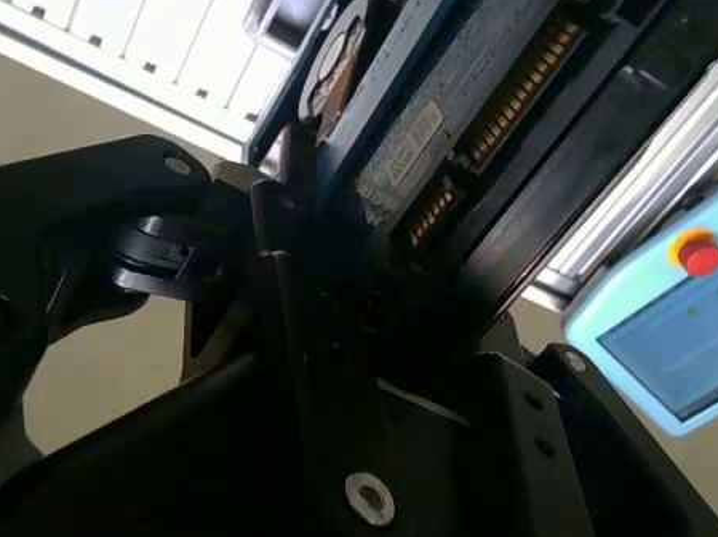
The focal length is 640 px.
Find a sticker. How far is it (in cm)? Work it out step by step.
Pixel: (427, 123)
Edges: (389, 176), (437, 109)
Size in pixels = sqrt((437 - 389)^2 + (176 - 109)^2) = 82 px
Real size: about 1.5 cm
Depth = focal length * real size / size in pixels = 640 * 1.5 / 82 = 11.7 cm
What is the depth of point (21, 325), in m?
0.070
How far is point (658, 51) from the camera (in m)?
0.085
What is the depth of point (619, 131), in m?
0.089
